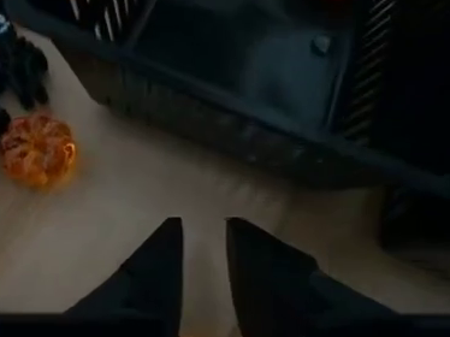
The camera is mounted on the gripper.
Input: Is the gap between the fingertips and the pumpkin at pixel (36, 149) smaller than 0.04 m?
[a] Yes
[b] No
Output: b
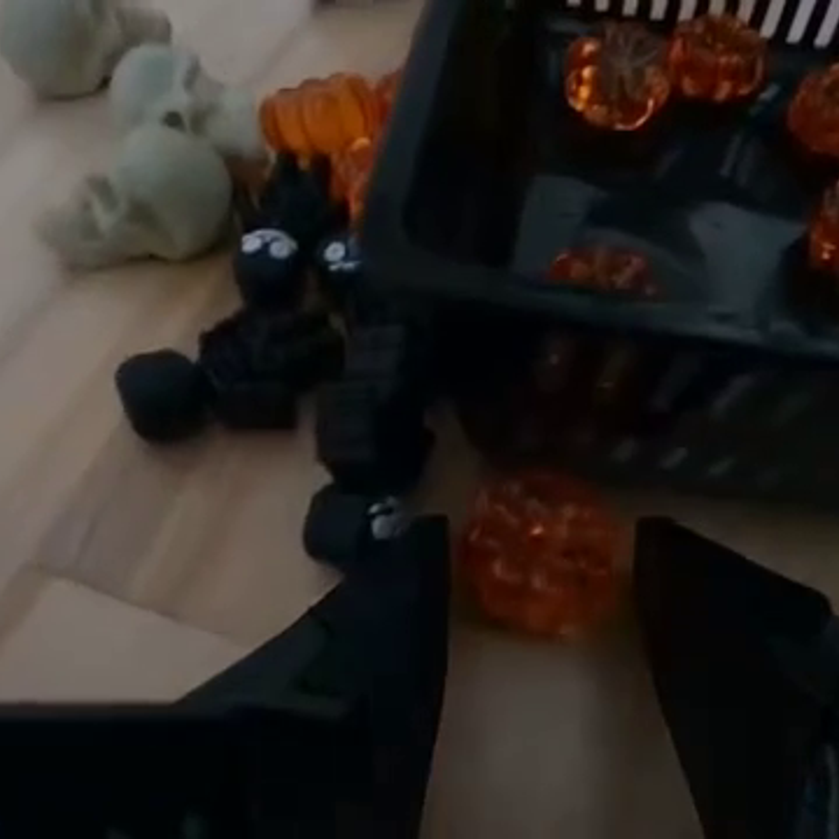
Input: Is the gap between the fingertips and the black basket at pixel (765, 397) smaller than 0.02 m?
[a] Yes
[b] No
Output: b
